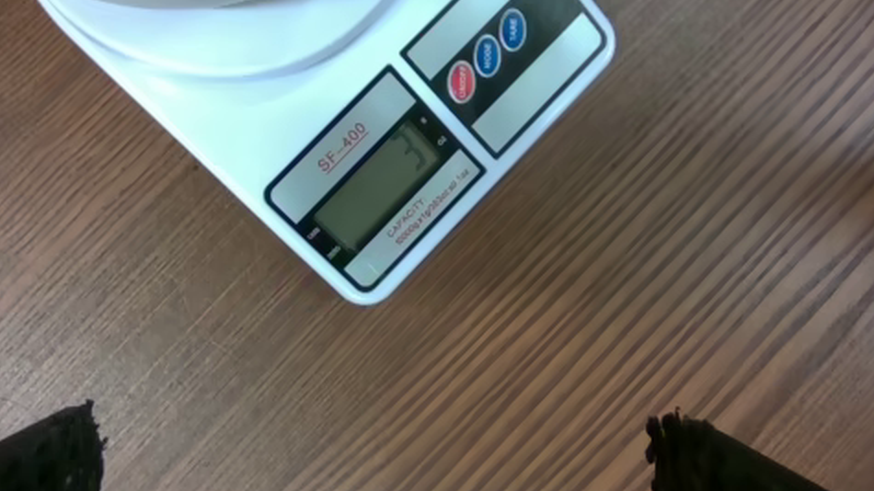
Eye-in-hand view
**Question:** Give the horizontal offset in the image from the fingertips to the scale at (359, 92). [m] A rough figure will do. Digits only. Use signs: + is right.
**Answer:** -0.01

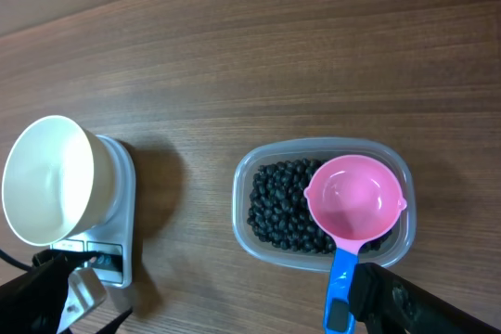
**Question:** Give the horizontal offset in the image from the fingertips to the bowl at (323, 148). [m] A rough figure will do. Digits only. Use signs: + is right.
**Answer:** 0.10

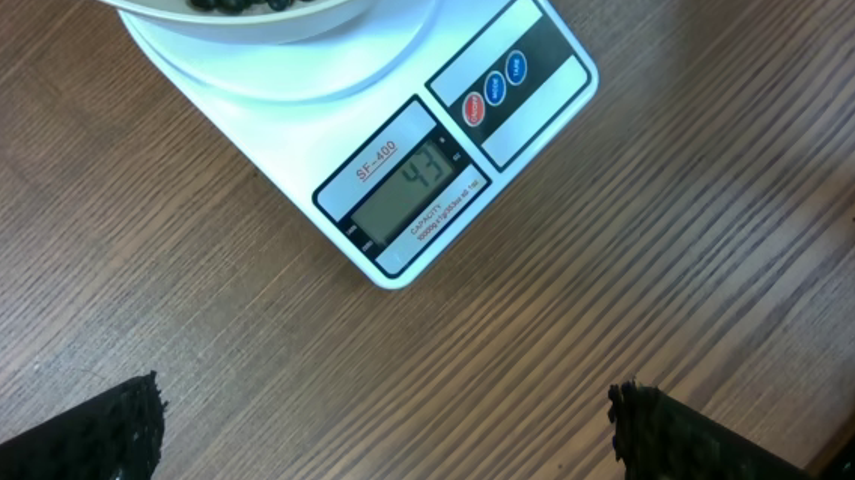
**Question:** Give the horizontal offset in the image from the fingertips to the bowl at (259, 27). [m] A rough figure will do. Digits only. Count right as positive.
**Answer:** -0.04

